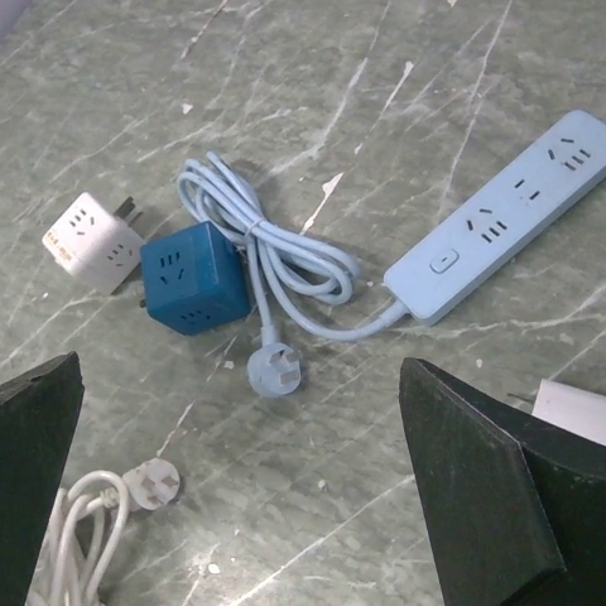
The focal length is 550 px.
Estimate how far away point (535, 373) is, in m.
0.343
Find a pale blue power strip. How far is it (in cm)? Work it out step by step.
Position in the image: (570, 158)
Opposite edges: (483, 187), (529, 240)
Size in the image = √((529 - 483)² + (240 - 187)²) = 70 px
True size ≈ 4.7 cm
Depth = focal length · true size / size in the image = 550 · 4.7 / 70 = 36.9 cm
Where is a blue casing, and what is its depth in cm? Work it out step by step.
Position in the image: (191, 261)
Opposite edges: (176, 233), (209, 328)
Size in the image = √((209 - 176)² + (328 - 233)²) = 101 px
True size ≈ 7.6 cm
Depth = focal length · true size / size in the image = 550 · 7.6 / 101 = 41.4 cm
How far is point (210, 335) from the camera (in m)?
0.435
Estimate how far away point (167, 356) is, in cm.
44.3
